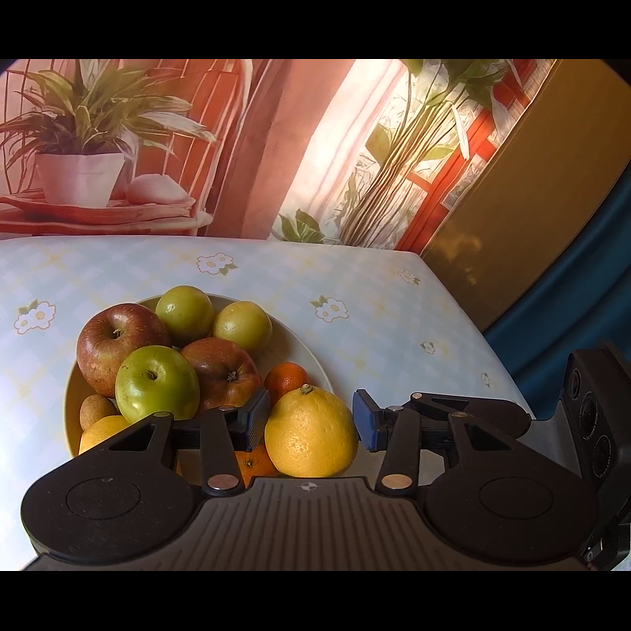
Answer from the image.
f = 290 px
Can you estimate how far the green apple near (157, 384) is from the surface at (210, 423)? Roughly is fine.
5 centimeters.
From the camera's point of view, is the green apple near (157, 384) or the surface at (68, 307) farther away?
The surface at (68, 307).
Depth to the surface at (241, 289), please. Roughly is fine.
30 centimeters.
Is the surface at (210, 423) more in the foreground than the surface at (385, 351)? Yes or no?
Yes.
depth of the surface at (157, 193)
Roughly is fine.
34 centimeters.
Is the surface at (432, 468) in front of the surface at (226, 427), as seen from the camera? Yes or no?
No.
